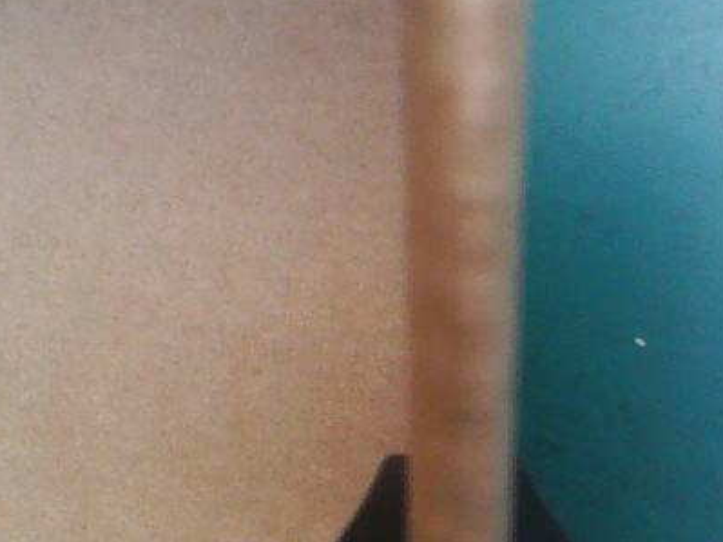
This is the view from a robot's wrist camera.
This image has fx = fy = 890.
Let me know the depth of point [124, 493]. Give it in millimeters. Digits only.
=> 162
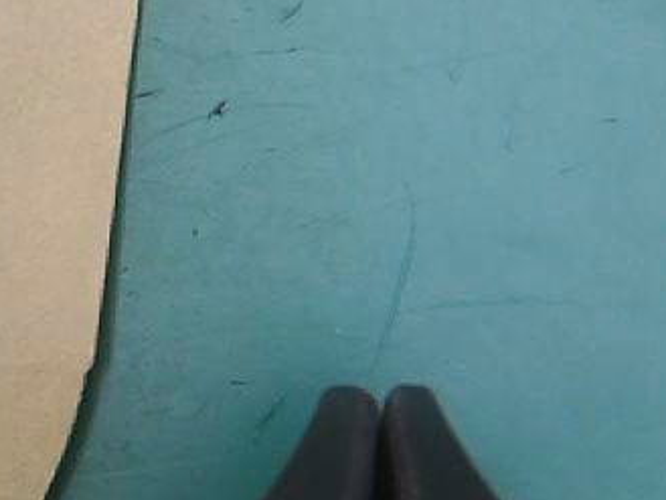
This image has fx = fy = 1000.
Let me know the depth of point [658, 389]. Give it in millimeters. Digits only.
=> 247
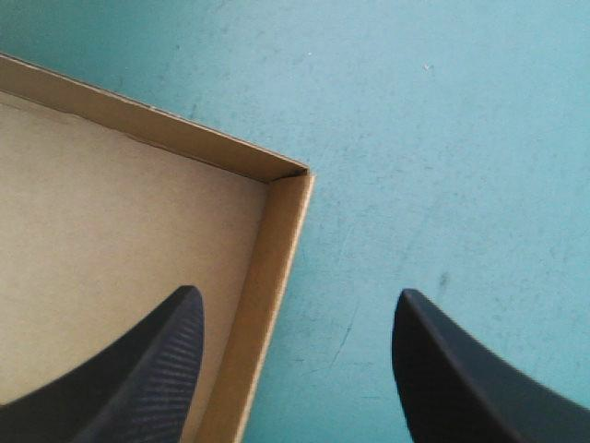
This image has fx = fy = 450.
Let me know the depth of point [162, 310]. Give it in millimeters. Digits only.
=> 103
